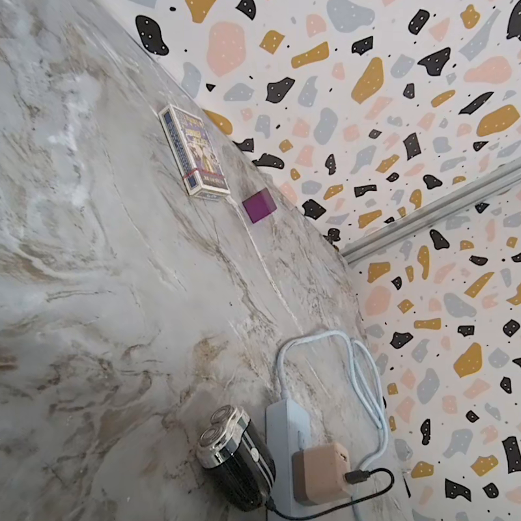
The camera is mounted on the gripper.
Is the tan adapter too wide to fit in a gripper that opens to 0.021 m? Answer yes or no. yes
Which side is the tan adapter on compared to the black shaver in the image, right or left? right
The location of the tan adapter at column 318, row 464: how do I move the white power strip at column 281, row 416 there, using the camera's left/right, up/down and forward/back? 0.03 m right, 0.03 m down, 0.05 m back
